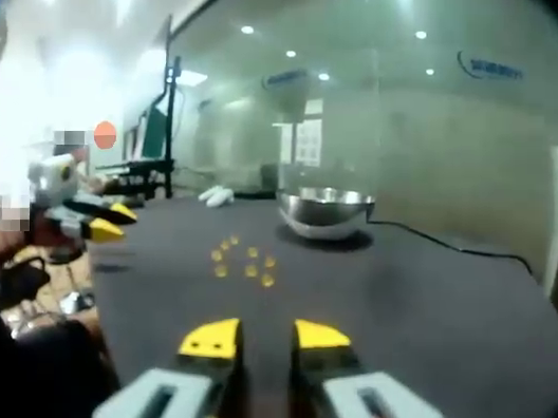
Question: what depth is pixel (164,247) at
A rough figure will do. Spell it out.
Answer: three hundred fifty-two millimetres

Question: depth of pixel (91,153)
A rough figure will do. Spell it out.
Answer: two thousand eight hundred seventy-nine millimetres

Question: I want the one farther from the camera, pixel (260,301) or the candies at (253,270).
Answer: the candies at (253,270)

